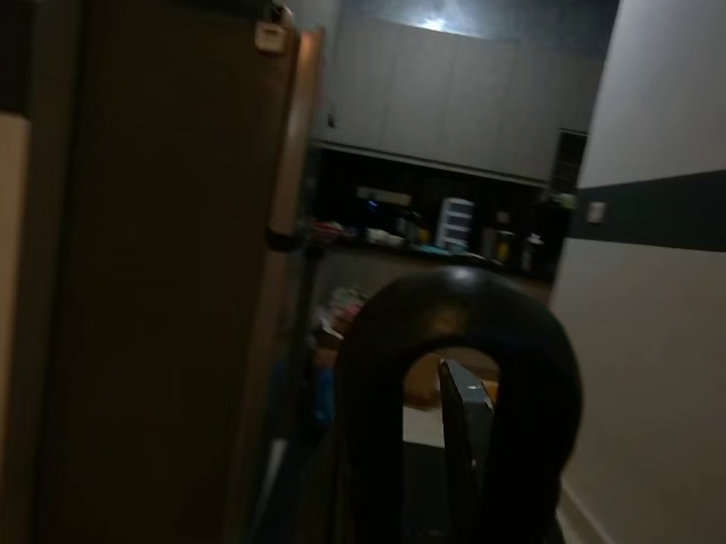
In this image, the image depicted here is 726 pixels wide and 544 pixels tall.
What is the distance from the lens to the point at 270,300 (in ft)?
3.434

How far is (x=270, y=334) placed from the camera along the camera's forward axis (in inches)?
41.45

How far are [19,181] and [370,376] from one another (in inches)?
44.98

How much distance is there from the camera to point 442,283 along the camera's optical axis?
7.0cm

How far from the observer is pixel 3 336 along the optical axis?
3.175 feet

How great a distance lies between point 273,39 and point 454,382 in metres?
1.062

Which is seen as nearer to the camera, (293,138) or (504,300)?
(504,300)

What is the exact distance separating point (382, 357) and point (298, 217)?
103.8 cm

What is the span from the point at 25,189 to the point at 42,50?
28.5cm

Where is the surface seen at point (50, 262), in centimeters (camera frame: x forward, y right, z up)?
(104.7, -72.5, 1.8)

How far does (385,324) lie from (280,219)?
991 mm

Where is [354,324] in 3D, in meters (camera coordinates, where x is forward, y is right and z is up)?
(0.074, -0.002, -0.009)

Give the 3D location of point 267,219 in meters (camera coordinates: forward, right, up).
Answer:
(1.034, -0.223, 0.115)

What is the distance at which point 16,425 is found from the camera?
1040mm

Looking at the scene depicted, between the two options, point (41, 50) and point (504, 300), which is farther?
point (41, 50)

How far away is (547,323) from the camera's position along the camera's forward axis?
2.63 inches

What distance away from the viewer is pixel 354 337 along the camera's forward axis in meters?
0.073

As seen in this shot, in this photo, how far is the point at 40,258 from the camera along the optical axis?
1.021 m

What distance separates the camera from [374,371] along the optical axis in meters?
0.069
